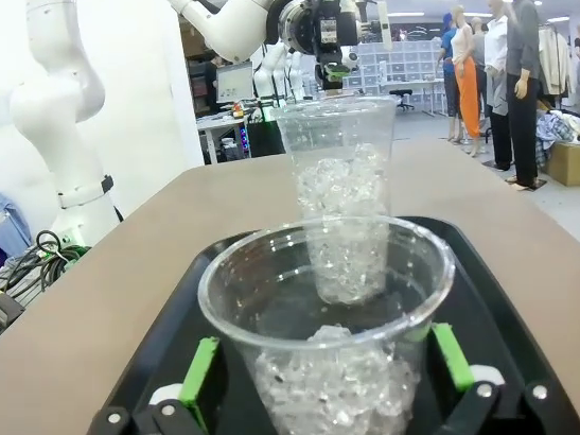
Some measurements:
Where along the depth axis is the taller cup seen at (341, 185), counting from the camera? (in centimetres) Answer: 24.9 centimetres
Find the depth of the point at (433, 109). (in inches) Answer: 214.8 inches
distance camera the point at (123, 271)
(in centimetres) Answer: 39.7 centimetres
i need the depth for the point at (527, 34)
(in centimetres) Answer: 216.4 centimetres
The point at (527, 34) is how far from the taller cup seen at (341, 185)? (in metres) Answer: 2.834 metres
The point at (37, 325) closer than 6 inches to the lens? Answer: no
